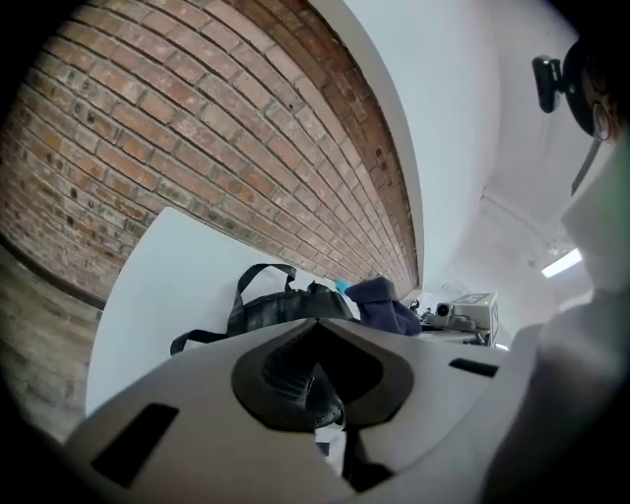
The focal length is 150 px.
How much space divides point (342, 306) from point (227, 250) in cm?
37.6

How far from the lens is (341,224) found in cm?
69.5

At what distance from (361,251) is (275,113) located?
824mm

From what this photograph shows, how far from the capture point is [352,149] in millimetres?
483

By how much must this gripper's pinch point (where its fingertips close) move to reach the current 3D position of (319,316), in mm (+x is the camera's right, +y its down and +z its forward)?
(3, 103, 213)

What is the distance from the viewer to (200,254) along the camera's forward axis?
1.059ft

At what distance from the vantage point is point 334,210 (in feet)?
2.043

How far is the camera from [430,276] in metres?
1.932

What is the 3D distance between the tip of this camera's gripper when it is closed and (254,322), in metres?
0.205

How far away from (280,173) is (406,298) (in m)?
3.397

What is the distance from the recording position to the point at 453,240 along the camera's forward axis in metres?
1.318

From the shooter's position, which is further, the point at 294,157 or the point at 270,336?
the point at 294,157

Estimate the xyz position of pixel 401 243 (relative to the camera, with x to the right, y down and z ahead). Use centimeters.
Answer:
(71.6, -4.1, 112.9)

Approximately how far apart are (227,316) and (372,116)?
2.489 ft

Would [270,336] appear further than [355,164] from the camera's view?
No

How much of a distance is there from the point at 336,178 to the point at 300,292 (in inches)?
17.00

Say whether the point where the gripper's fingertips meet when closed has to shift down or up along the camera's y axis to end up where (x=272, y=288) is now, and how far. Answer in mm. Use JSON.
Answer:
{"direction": "down", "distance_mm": 72}

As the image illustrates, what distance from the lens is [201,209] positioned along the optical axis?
1.266 ft

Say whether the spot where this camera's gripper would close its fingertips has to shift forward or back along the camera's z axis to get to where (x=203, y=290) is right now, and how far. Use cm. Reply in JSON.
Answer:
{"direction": "forward", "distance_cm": 15.2}

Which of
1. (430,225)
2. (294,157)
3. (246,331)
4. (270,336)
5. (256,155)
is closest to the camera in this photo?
(270,336)

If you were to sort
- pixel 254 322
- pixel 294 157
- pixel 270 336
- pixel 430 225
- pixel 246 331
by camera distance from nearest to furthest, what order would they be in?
pixel 270 336 → pixel 246 331 → pixel 254 322 → pixel 294 157 → pixel 430 225

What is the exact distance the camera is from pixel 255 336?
7.7 centimetres

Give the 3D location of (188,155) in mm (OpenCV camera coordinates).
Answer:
(-335, -250, 285)

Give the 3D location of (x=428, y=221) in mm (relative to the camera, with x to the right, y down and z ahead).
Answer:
(730, -171, 808)

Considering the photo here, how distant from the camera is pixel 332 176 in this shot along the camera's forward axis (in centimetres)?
52.1

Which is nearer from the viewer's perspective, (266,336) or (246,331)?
(266,336)

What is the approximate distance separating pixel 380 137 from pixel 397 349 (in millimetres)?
695
